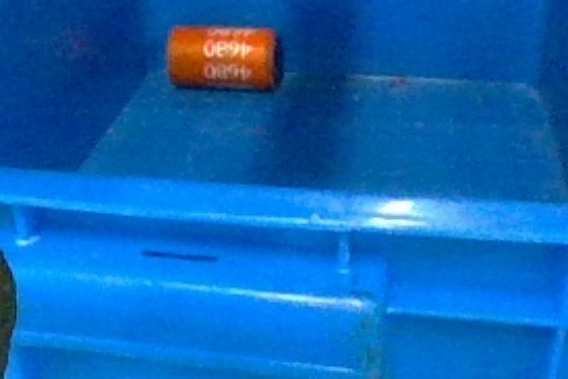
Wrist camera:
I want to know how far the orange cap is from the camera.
60.4 cm.
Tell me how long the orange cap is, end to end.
8.3 cm.
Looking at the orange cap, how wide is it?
4.4 cm.
